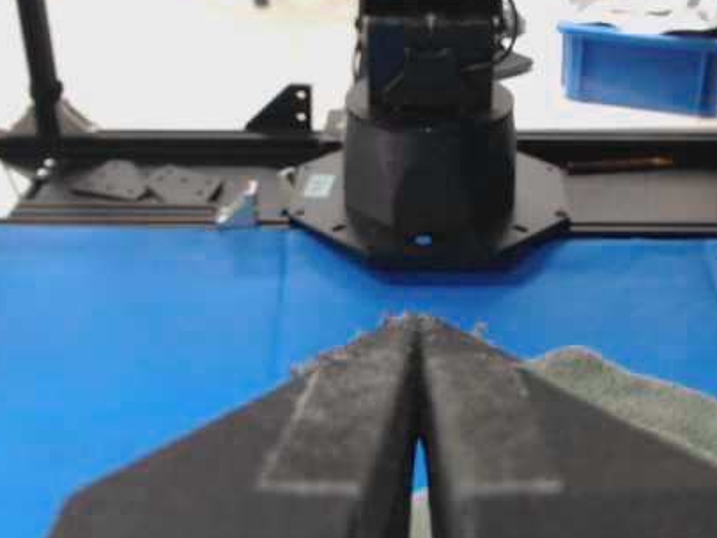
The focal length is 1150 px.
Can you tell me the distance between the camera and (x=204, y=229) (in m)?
0.819

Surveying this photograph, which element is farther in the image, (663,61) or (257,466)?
(663,61)

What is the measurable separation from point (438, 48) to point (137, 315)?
25.0 cm

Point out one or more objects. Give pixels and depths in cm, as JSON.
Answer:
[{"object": "towel", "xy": [698, 429], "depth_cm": 57.5}]

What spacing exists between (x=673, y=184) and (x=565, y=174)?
0.083m

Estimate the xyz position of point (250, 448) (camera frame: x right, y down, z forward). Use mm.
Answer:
(-10, 17, 109)

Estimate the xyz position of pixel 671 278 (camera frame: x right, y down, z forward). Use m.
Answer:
(0.205, 0.006, 0.742)

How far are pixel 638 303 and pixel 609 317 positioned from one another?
0.024m

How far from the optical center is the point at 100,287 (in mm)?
755

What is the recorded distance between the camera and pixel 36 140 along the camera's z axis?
0.941 meters

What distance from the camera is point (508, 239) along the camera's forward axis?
75.8 cm

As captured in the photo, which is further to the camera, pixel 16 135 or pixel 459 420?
pixel 16 135

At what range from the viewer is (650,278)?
2.438ft

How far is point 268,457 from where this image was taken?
106 millimetres

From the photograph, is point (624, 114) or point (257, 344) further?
point (624, 114)

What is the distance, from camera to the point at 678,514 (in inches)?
3.58

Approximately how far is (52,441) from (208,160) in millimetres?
363

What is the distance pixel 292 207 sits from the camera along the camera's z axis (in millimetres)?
808
